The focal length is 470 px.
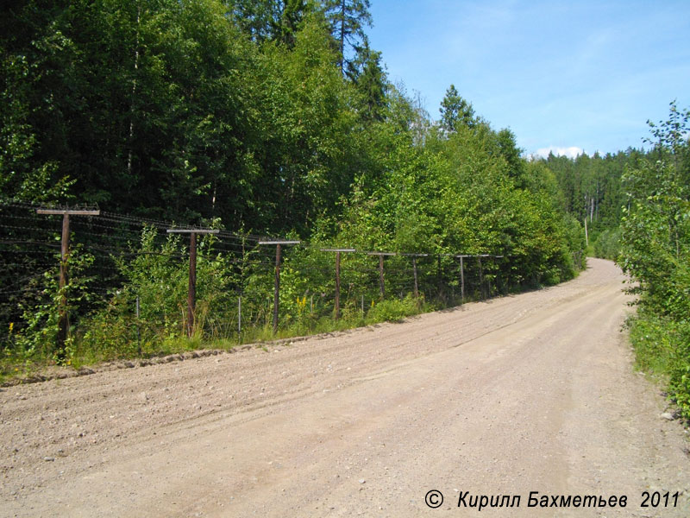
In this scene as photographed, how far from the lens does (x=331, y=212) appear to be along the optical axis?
2191cm

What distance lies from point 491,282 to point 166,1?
853 inches

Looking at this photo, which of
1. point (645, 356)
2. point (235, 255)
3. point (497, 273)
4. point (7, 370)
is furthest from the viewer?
point (497, 273)

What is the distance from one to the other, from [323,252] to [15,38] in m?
9.28

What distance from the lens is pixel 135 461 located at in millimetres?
4535

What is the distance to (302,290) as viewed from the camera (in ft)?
45.7

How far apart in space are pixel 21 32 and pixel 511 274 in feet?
91.2

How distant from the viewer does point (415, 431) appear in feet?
18.3

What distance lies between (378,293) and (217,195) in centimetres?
666

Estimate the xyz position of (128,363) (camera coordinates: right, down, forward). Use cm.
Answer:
(-356, 173, 773)

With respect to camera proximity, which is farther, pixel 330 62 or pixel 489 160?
pixel 489 160

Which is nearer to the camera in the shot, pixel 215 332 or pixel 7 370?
pixel 7 370

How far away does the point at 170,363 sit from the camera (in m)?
8.14

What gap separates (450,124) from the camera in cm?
5009

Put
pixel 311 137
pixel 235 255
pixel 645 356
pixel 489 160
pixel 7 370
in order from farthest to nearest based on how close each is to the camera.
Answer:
pixel 489 160
pixel 311 137
pixel 235 255
pixel 645 356
pixel 7 370

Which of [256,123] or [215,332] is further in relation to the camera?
[256,123]

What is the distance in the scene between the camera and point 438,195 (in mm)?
24359

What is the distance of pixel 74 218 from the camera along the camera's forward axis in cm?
1113

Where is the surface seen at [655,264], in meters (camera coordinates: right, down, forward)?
(6.11, 0.11, 9.23)

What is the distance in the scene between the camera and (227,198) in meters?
16.8

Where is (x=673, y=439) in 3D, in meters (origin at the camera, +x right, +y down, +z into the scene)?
(3.98, 2.19, 5.68)

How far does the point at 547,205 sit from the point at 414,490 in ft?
130

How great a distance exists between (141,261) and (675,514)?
9.24 meters
